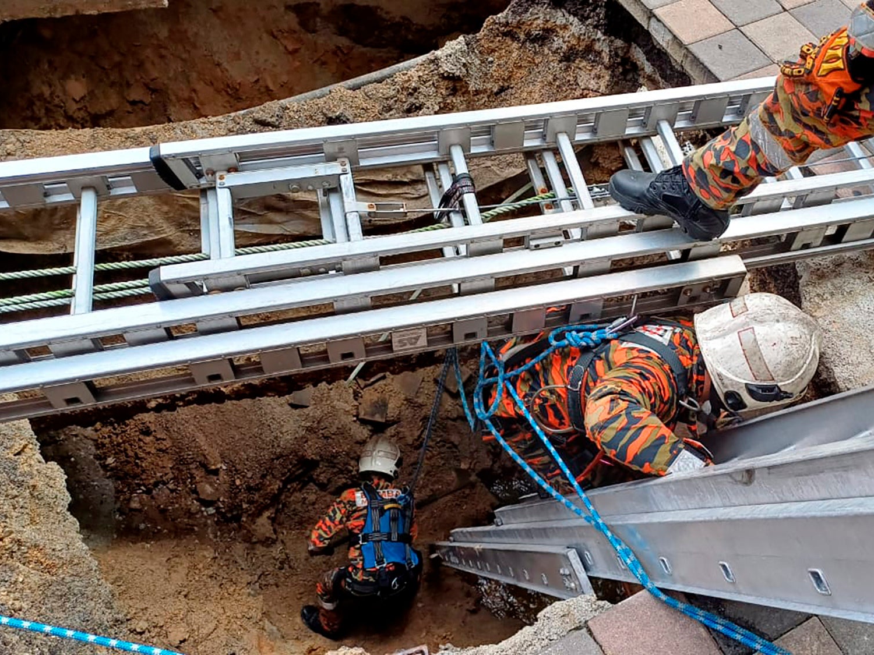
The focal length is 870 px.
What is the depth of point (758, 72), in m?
4.50
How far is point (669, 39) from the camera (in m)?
4.75
